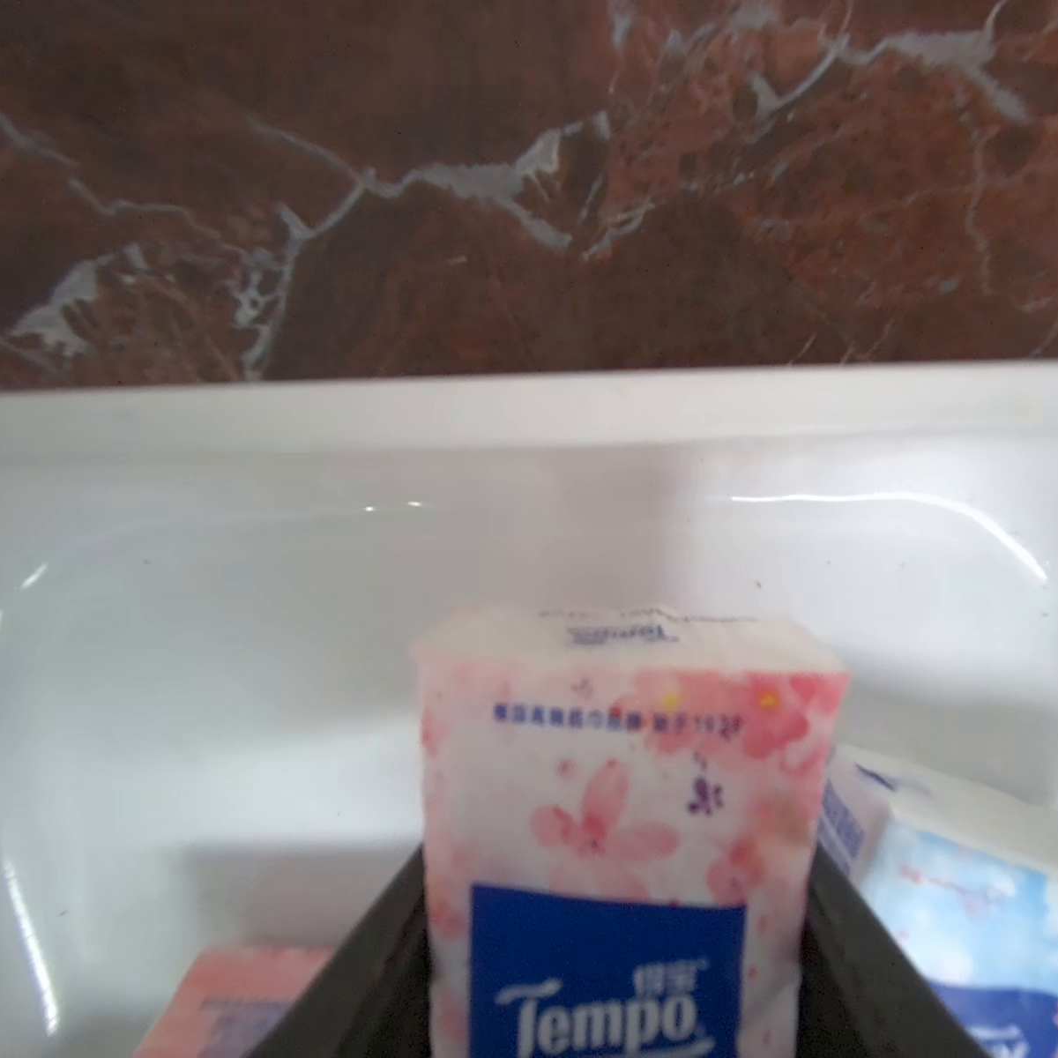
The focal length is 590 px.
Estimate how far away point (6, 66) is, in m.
0.105
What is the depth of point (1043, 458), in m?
0.117
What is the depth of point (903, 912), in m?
0.098
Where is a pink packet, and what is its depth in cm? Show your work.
Pixel: (629, 740)
Edge pixels: (425, 833), (815, 833)
Size in pixels = 815 - 425 = 390 px
True size ~ 4.5 cm
Distance = focal length * true size / size in pixels = 590 * 4.5 / 390 = 6.8 cm
